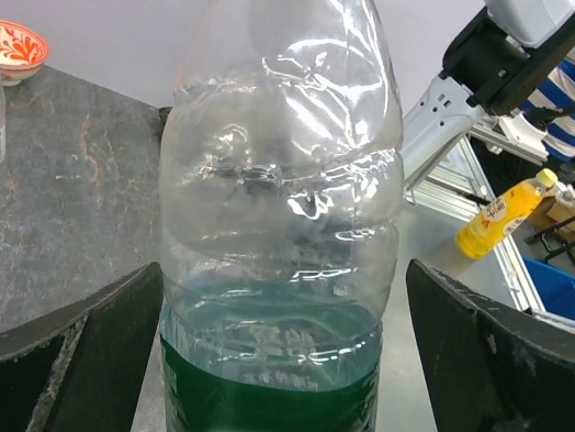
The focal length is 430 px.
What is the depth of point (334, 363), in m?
0.090
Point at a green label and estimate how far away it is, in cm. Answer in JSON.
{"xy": [229, 428], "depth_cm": 9.1}
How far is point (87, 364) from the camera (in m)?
0.092
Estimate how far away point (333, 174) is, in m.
0.087
